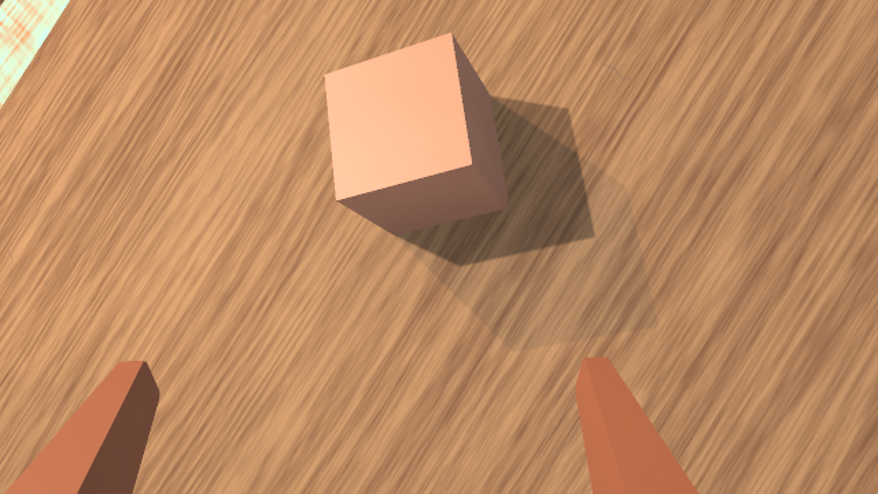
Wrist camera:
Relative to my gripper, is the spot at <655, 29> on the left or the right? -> right
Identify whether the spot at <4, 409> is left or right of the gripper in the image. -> left
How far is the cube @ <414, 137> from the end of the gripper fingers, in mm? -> 81
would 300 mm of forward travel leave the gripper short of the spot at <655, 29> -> No
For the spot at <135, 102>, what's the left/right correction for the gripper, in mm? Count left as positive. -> +114
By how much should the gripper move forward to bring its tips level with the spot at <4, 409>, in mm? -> 84
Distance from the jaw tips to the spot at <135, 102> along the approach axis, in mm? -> 180
